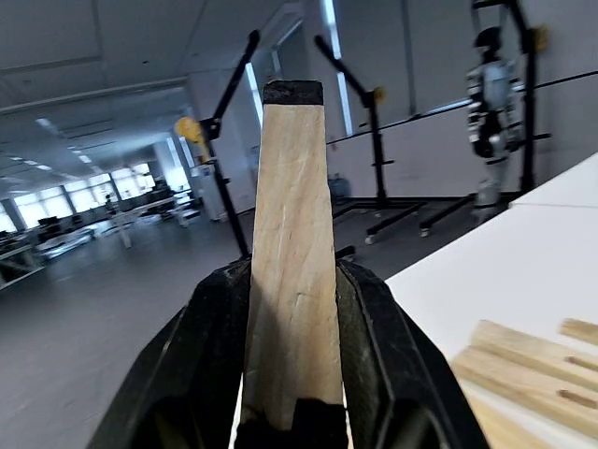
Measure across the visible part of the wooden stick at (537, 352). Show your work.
Physical size ≈ 3.5 cm
Edges: (533, 368), (542, 339)
Apparent size = √((542 − 533)² + (368 − 339)²) = 30 px
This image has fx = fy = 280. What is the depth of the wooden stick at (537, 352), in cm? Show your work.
Distance = focal length × physical size / apparent size = 280 × 3.5 / 30 = 32.7 cm
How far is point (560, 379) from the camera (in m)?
0.29
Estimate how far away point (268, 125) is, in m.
0.11
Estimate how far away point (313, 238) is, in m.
0.09
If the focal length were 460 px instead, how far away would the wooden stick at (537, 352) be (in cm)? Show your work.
Distance = focal length × physical size / apparent size = 460 × 3.5 / 30 = 53.7 cm
